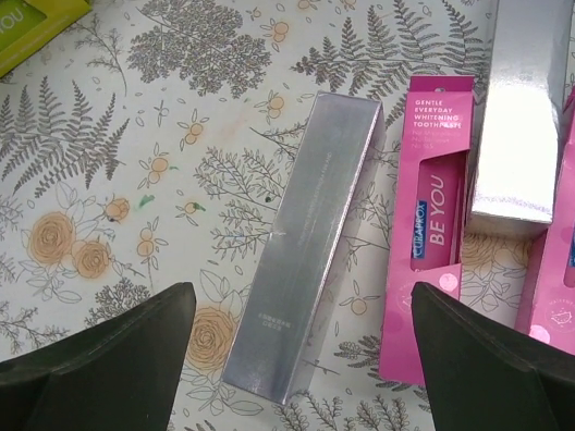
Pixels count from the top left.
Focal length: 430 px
Query: Looking down from my wrist, is the pink box near 431,181 off to my left? Answer yes or no.
Result: No.
Query: The silver toothpaste box near 518,156 is on the left or the right of the end effector?
Result: Right.
Query: how far away is the pink box near 431,181 from the camera in this shot
Answer in mm.
Result: 236 millimeters.
Query: How far is the silver toothpaste box near 518,156 beyond where the jaws currently end, along the gripper axis? Answer in mm.
Result: 86 millimeters.
